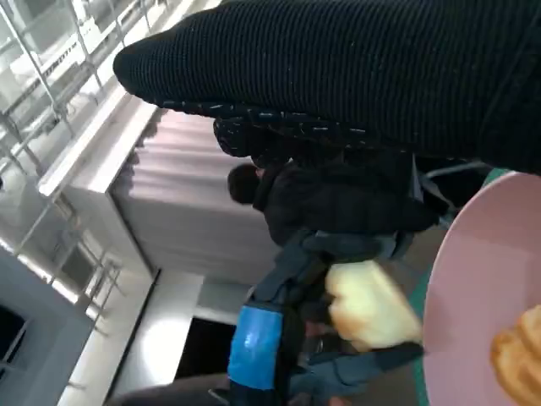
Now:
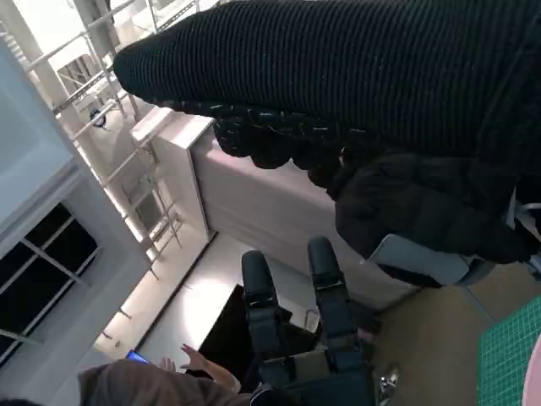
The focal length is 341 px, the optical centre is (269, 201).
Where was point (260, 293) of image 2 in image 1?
moved
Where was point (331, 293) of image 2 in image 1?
moved
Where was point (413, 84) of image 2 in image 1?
on the gripper
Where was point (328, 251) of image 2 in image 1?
moved
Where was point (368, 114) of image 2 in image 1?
on the gripper
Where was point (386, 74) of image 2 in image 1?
on the gripper
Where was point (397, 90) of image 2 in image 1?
on the gripper
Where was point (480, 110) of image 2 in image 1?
on the gripper
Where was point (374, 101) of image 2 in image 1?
on the gripper
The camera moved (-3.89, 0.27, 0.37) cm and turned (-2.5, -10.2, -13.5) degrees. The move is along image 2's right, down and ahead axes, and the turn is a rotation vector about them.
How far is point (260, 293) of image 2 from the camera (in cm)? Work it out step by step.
In image 1: it moved, so can't triangulate
Depth ≈ 21.3 cm
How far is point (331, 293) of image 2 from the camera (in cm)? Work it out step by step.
In image 1: it moved, so can't triangulate
Depth ≈ 21.3 cm
